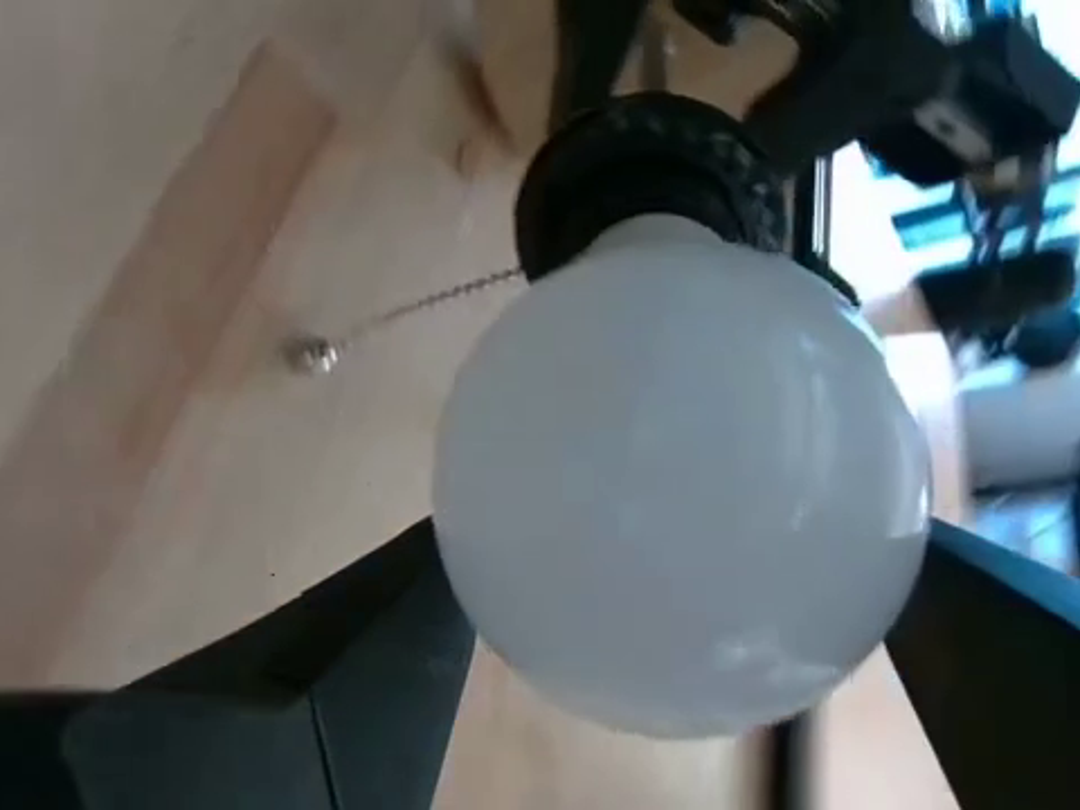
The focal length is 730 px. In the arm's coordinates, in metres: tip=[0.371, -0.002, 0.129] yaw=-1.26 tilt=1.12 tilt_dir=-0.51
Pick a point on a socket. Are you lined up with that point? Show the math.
Socket: at (644, 167)
Where the gripper would land if lowered vertically: (181, 573)
Gap right in the picture ~ 0.012 m
Gap up in the picture ~ 0.075 m
Picture right, in the arm's axes = (cos(yaw), sin(yaw)) = (cos(-1.26), sin(-1.26)) = (0.306, -0.952)
Picture up, in the arm's axes = (-sin(yaw), cos(yaw)) = (0.952, 0.306)
Move = gap right * picture right + gap up * picture up = 0.012 * (0.306, -0.952) + 0.075 * (0.952, 0.306) = (0.075, 0.012) m
New position = tip + move = (0.371, -0.002) + (0.075, 0.012) = (0.446, 0.010) m
Length of the move = sqrt(0.075**2 + 0.012**2) = 0.076 m
Lined up (within 0.02 m)? 0.076 >= 0.02, so no
